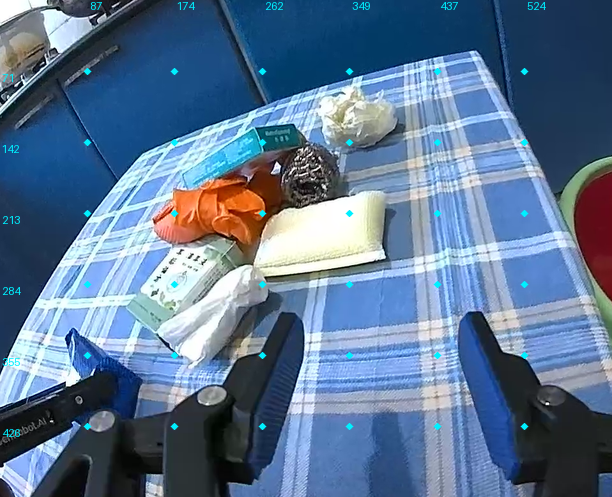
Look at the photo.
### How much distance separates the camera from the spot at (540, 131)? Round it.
73 cm

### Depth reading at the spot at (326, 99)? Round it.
34 cm

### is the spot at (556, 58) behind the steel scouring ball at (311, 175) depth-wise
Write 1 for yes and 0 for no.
1

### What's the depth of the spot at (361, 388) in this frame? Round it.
19 cm

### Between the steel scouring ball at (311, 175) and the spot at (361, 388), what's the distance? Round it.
16 cm

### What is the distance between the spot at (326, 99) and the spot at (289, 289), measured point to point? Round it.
18 cm

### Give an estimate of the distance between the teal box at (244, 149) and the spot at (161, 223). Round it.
9 cm

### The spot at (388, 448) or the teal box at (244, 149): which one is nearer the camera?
The spot at (388, 448)

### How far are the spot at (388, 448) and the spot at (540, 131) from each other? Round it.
82 cm

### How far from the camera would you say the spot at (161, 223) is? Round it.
29 cm

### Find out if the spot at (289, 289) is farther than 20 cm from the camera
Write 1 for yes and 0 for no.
1

